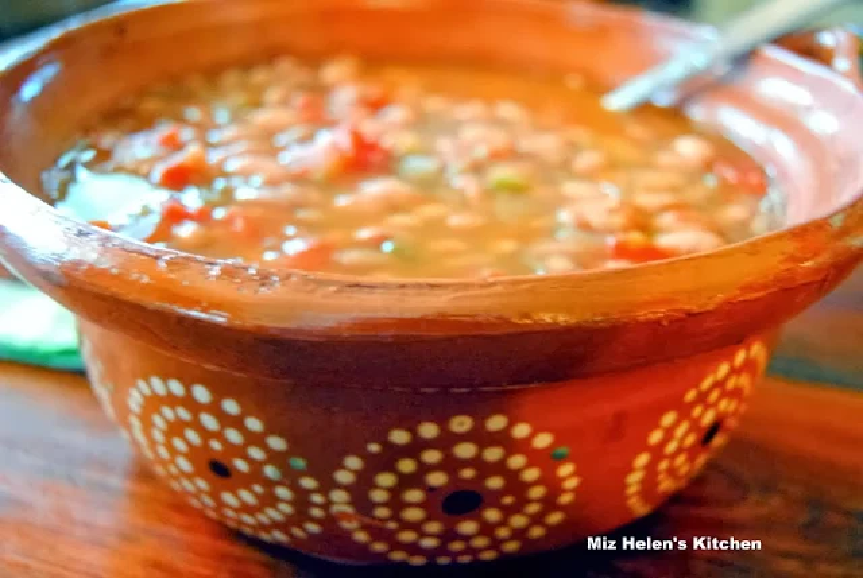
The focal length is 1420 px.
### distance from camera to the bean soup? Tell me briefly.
Approximately 13.0 in.

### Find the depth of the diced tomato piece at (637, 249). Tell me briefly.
Depth: 11.6 in.

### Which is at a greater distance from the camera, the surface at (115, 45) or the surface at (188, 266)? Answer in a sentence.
My answer is the surface at (115, 45).

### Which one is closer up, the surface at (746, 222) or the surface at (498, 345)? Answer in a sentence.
The surface at (498, 345) is closer to the camera.

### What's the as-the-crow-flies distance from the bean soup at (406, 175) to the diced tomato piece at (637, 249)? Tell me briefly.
Roughly 2.5 in in a straight line.

